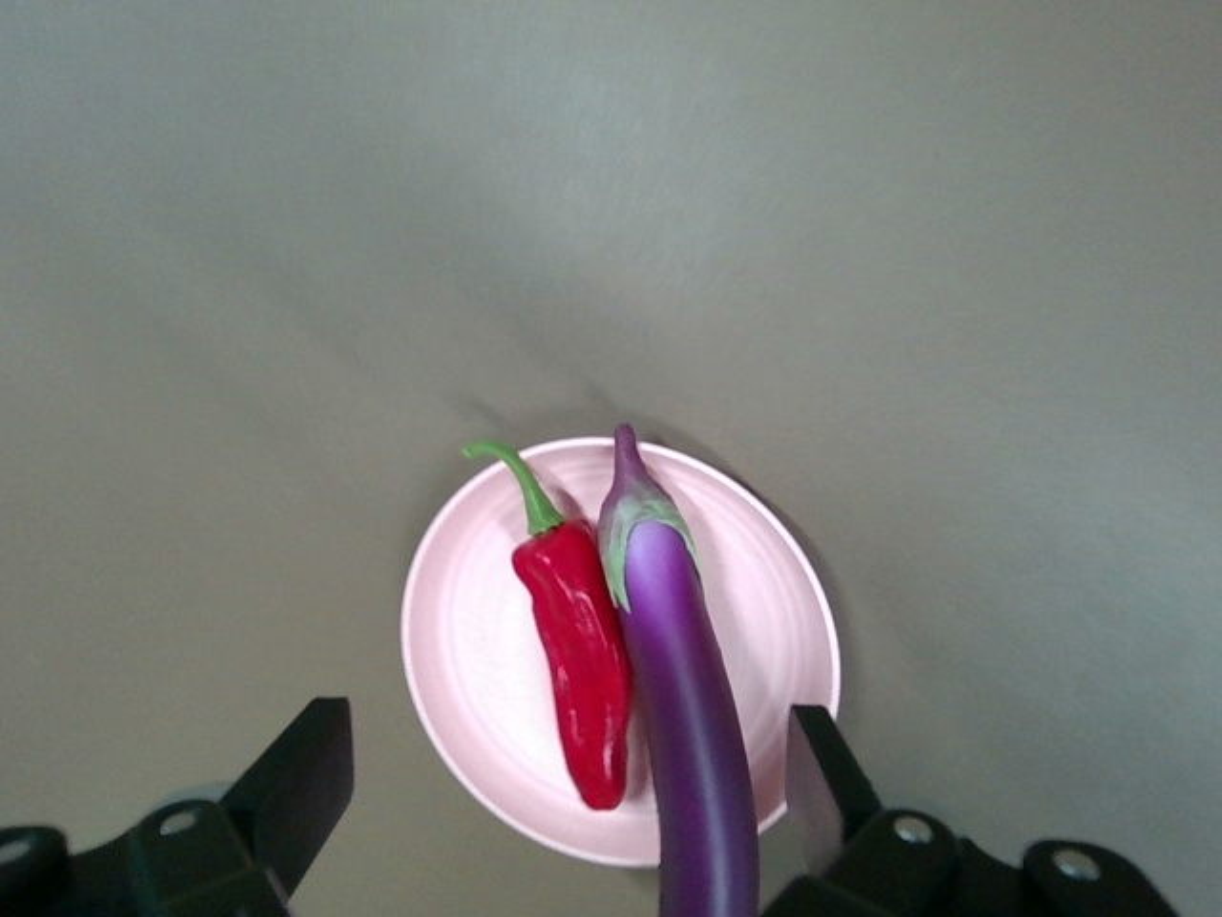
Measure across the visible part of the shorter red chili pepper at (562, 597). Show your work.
Actual span: about 16.0 cm
Endpoints: (514, 449), (625, 787)
Apparent span = sqrt((625 - 514)^2 + (787 - 449)^2) = 356 px
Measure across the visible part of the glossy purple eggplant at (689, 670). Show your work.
Actual span: about 3.5 cm
Endpoints: (636, 680), (723, 665)
Apparent span = sqrt((723 - 636)^2 + (680 - 665)^2) = 88 px
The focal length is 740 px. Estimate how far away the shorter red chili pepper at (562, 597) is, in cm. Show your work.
Depth = focal length * actual span / apparent span = 740 * 16.0 / 356 = 33.3 cm
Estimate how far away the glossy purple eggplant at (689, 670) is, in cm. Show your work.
Depth = focal length * actual span / apparent span = 740 * 3.5 / 88 = 29.4 cm
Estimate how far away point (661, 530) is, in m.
0.291
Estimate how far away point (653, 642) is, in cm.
28.9
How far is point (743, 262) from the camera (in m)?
0.312
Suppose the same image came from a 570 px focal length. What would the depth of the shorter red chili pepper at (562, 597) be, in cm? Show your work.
Depth = focal length * actual span / apparent span = 570 * 16.0 / 356 = 25.6 cm
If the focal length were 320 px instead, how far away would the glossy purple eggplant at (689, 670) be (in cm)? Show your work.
Depth = focal length * actual span / apparent span = 320 * 3.5 / 88 = 12.7 cm
